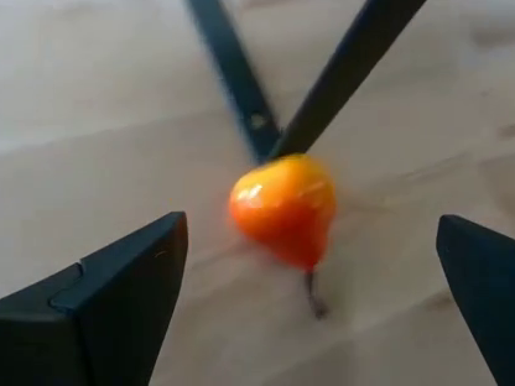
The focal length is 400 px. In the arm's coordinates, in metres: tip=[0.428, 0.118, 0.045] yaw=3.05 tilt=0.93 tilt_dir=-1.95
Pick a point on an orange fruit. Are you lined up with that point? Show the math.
Orange fruit: pixel (284, 202)
Spot straight below the gripper: (302, 243)
Error right in the image ~ -0.007 m
Error up in the image ~ 0.009 m
Image right, in the arm's axes = (cos(yaw), sin(yaw)) = (cos(3.05), sin(3.05)) = (-0.996, 0.091)
Image up, in the arm's axes = (-sin(yaw), cos(yaw)) = (-0.091, -0.996)
Move = error right * image right + error up * image up = -0.007 * (-0.996, 0.091) + 0.009 * (-0.091, -0.996) = (0.006, -0.010) m
New position = tip + move = (0.428, 0.118) + (0.006, -0.010) = (0.434, 0.108) m
Distance to move = sqrt(0.006**2 + (-0.010)**2) = 0.012 m
Lined up (within 0.02 m)? 0.012 < 0.02, so yes
